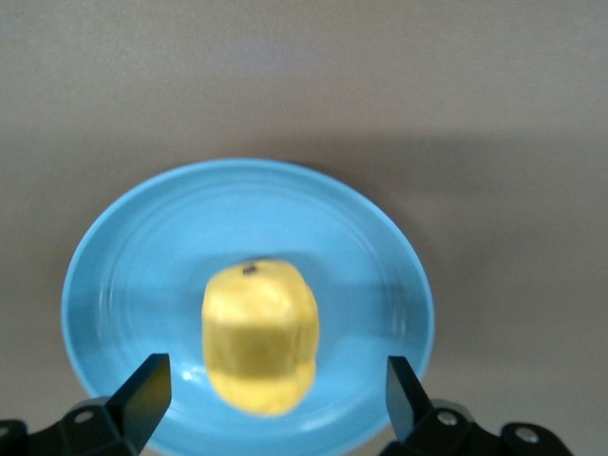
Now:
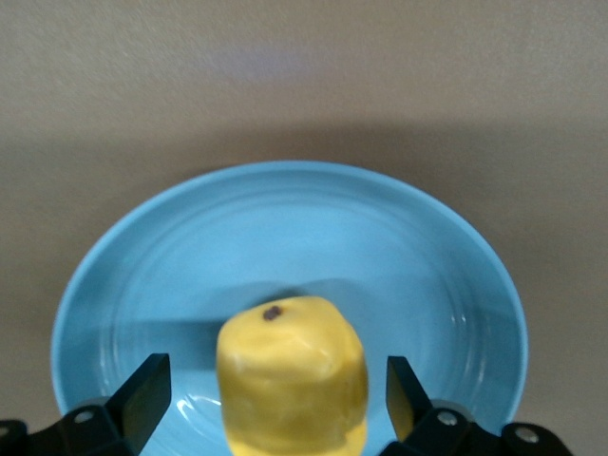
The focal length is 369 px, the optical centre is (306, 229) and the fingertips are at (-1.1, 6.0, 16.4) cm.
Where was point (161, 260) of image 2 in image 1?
[149, 233]
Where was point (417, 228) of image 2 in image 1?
[357, 219]
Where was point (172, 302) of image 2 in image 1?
[159, 267]
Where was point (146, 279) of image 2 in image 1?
[138, 248]
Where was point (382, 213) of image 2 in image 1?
[330, 205]
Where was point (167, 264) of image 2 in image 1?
[155, 236]
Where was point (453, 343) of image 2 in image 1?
[383, 307]
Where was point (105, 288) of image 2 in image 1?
[103, 256]
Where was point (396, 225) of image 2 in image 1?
[341, 216]
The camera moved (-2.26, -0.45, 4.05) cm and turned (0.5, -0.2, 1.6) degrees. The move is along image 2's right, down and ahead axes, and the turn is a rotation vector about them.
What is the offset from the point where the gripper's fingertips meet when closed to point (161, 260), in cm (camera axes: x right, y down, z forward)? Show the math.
Same point in image 1: (149, 233)
Lens distortion: small, but the parallax is too slight for a reliable depth
Depth by eye ~ 15.1 cm
Right of the camera = (x - centre x) * depth / focal length = (161 - 306) * 15.1 / 369 = -5.9 cm
Down from the camera = (y - centre y) * depth / focal length = (260 - 229) * 15.1 / 369 = 1.3 cm
From the fingertips = (right, down, depth) - fingertips = (-5.9, 1.3, 15.1) - (-1.1, 6.0, 16.4) = (-4.8, -4.7, -1.3) cm
If I closed now, would that point be between the fingertips? no
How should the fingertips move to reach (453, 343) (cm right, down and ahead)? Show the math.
Same point in image 1: (383, 307)
Lens distortion: small
Without the rotation = (383, 307) rotated by (-0.5, 0.2, -1.6) degrees = (387, 308)
Disparity in x = 387 - 453 = -66 px
Pixels from centre = 387 - 306 = 81 px
Depth = (focal length * move right - pixels from centre * move ahead) / disparity = (369 * (-2.26) - 81 * 4.05) / (-66) = (-833.94 - 328.05) / (-66) = -1161.99 / (-66) = 17.6 cm
Right of the camera = (x - centre x) * depth / focal length = (453 - 306) * 17.6 / 369 = 7.0 cm
Down from the camera = (y - centre y) * depth / focal length = (343 - 229) * 17.6 / 369 = 5.4 cm
From the fingertips = (right, down, depth) - fingertips = (7.0, 5.4, 17.6) - (-1.1, 6.0, 16.4) = (8.1, -0.6, 1.2) cm
If I closed now, would that point be between the fingertips? no
